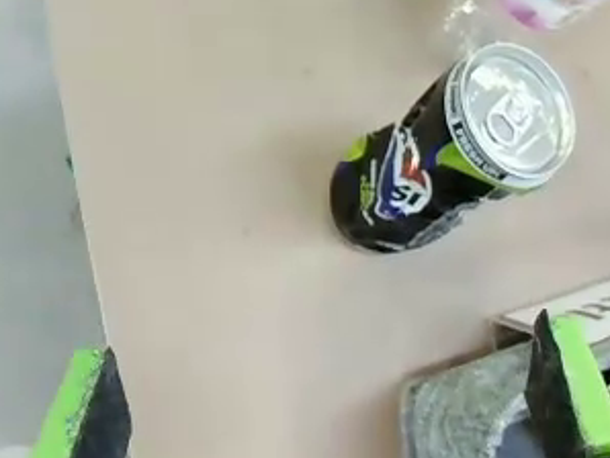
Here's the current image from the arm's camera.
Find out if the surface at 608,258 is farther than 8 inches from the camera
yes
Could you estimate how far the surface at 103,197 is from the camera? Round it. Say it as you would aloud.
fourteen inches
Measure the surface at 430,379 to the surface at 351,217, straight line. Round it. Say it as you would aloud.
four inches
distance camera the surface at 332,299
Round it. Say it as you would aloud.
fifteen inches
Say the depth of the surface at 351,217. Round it. Say it as you would aloud.
fourteen inches
From this vantage point, how far off is the surface at 430,379? Round it. Say it as you would aloud.
fourteen inches
Please tell me the depth of the surface at 498,223 as seen from the camera. Round it. Say it as you would aloud.
sixteen inches
